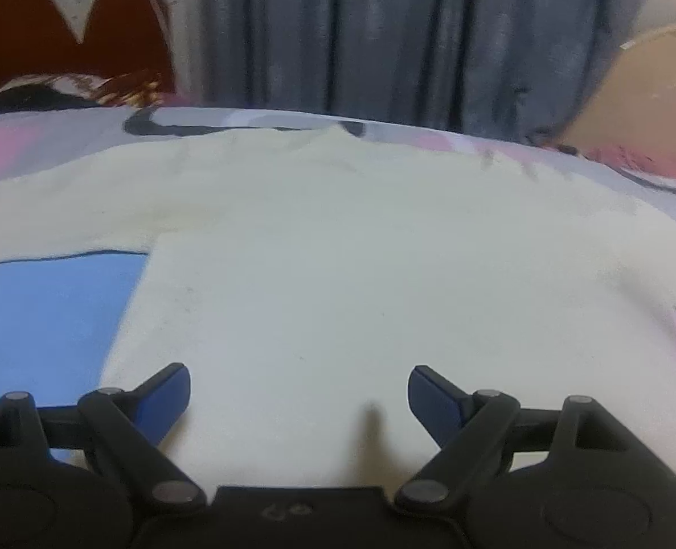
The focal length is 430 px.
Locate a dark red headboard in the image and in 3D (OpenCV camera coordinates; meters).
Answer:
[63, 31], at (-0.882, -0.808, 1.003)

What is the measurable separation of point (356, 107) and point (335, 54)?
7.09 inches

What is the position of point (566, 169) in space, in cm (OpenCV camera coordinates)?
(24.8, -11.1, 40.0)

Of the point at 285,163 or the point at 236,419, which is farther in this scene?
the point at 285,163

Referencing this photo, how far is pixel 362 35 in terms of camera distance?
41.70 inches

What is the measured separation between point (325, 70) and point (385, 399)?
1.126 metres

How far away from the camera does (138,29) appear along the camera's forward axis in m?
1.038

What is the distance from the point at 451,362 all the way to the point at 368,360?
0.149 feet

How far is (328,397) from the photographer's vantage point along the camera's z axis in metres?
0.200

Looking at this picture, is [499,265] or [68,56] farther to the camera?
[68,56]

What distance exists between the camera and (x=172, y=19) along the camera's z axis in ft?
3.398

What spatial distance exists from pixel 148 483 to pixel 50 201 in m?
0.321

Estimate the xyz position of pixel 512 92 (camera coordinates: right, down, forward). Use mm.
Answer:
(518, -525, 1084)

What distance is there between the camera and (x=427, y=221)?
0.305m

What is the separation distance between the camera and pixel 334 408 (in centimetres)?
19.5

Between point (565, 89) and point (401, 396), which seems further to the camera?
point (565, 89)

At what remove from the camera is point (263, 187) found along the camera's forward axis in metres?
0.316

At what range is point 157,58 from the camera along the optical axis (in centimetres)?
110.5

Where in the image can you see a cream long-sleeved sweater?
[312,238]
